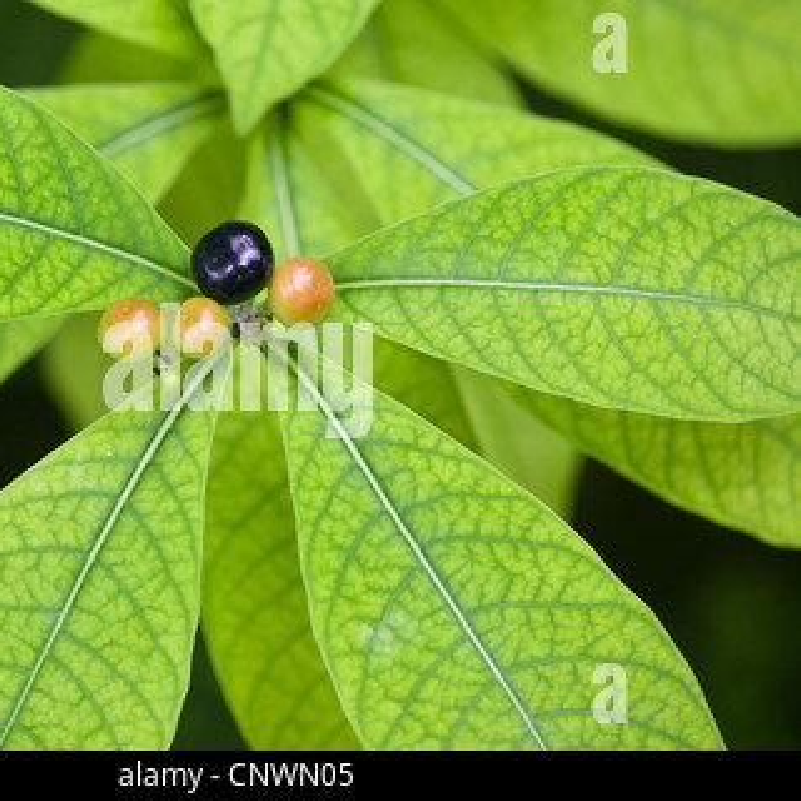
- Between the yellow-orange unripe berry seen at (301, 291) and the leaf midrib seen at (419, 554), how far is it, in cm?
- 3 cm
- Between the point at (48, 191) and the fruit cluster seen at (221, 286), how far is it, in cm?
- 2 cm
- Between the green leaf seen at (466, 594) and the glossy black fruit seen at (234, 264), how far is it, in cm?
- 4 cm
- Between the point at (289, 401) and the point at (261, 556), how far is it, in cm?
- 4 cm
